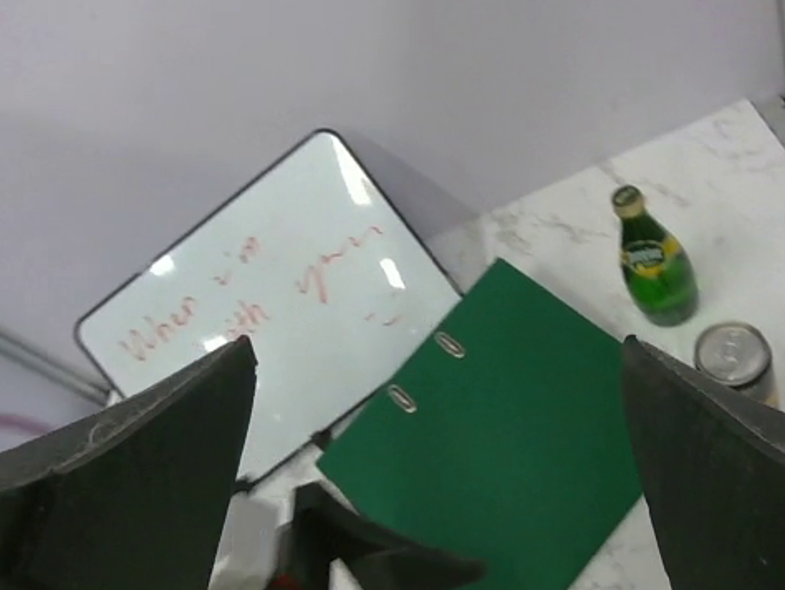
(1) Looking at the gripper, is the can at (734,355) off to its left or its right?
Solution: right
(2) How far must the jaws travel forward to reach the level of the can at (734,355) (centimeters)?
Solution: ~18 centimeters
